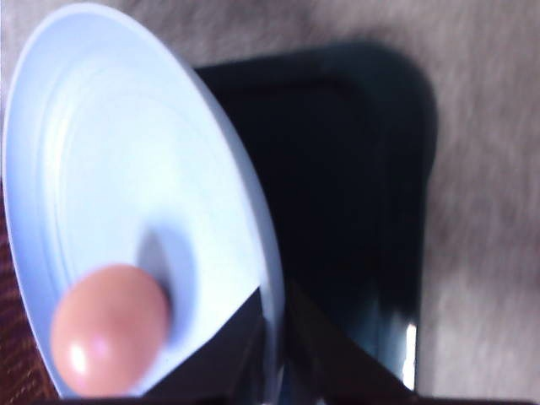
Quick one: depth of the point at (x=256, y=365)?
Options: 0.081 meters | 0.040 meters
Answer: 0.081 meters
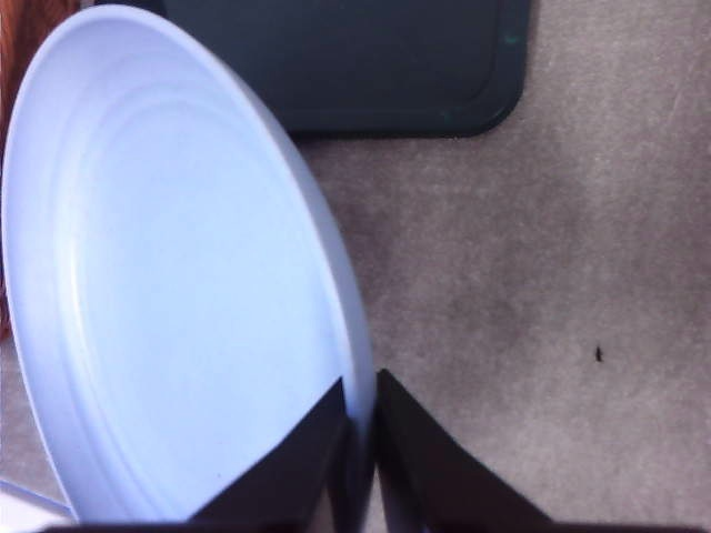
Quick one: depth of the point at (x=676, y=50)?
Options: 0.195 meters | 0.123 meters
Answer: 0.195 meters
